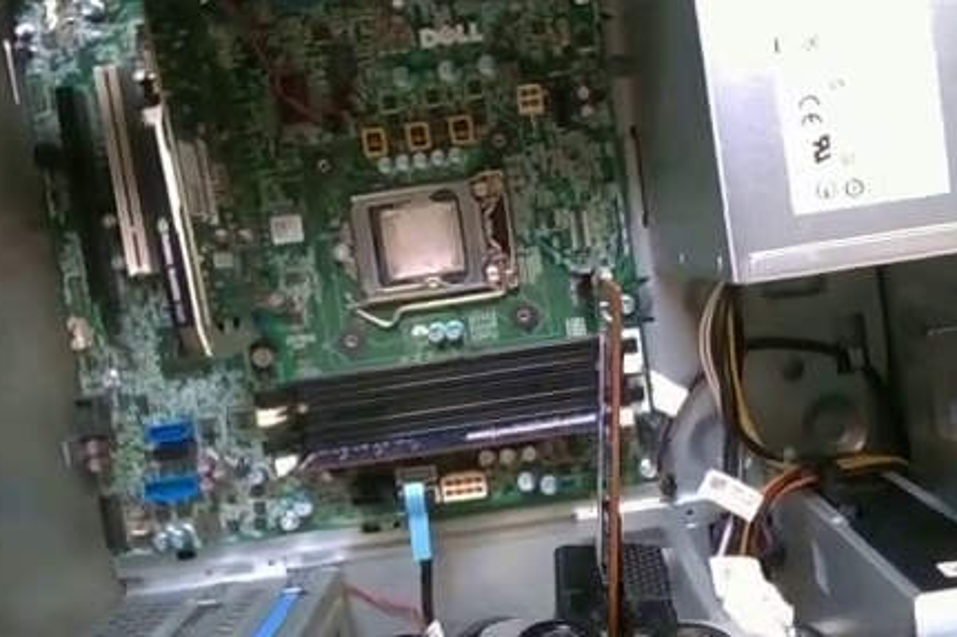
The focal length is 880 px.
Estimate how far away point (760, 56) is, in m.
0.229
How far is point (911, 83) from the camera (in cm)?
23.0
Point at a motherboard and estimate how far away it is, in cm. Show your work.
Pixel: (336, 209)
Edge pixels: (58, 252), (624, 178)
Size in pixels = sqrt((624 - 58)^2 + (252 - 178)^2) = 571 px
Physical size: about 24.3 cm
Depth = focal length * physical size / size in pixels = 880 * 24.3 / 571 = 37.5 cm
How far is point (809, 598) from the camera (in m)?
0.347
